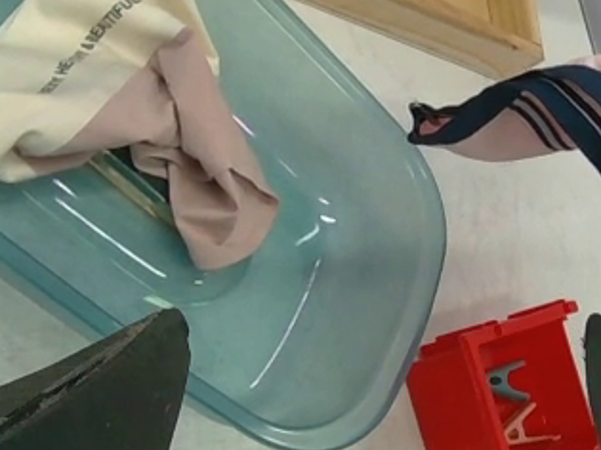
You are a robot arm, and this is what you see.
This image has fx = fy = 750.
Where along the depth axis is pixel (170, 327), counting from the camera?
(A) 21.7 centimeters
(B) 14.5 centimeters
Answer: (B)
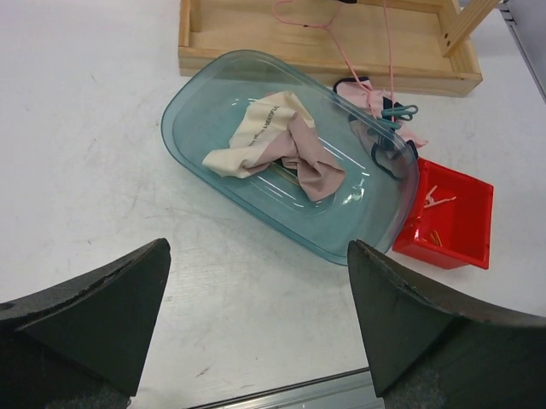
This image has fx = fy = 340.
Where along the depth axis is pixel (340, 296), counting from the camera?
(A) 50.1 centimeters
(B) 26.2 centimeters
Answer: (A)
